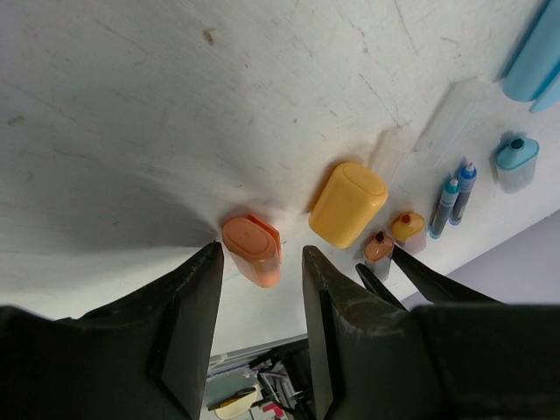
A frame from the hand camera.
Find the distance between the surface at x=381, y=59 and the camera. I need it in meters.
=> 0.10 meters.
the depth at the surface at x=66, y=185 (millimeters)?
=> 89 millimeters.
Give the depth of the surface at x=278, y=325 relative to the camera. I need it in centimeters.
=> 38 centimeters.
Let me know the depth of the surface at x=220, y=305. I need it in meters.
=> 0.23 meters.
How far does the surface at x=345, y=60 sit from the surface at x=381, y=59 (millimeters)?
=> 13 millimeters.
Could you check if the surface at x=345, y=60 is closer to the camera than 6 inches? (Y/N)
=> Y.
